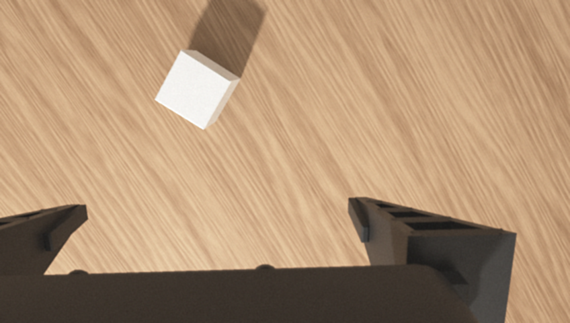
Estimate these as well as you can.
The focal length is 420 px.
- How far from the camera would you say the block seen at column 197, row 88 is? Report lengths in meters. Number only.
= 0.182
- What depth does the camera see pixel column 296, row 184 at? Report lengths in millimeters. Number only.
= 216
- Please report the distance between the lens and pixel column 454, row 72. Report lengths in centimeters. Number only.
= 19.8
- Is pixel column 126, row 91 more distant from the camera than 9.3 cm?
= yep
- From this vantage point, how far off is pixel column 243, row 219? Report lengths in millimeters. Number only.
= 222
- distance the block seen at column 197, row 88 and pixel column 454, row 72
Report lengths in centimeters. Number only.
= 12.0
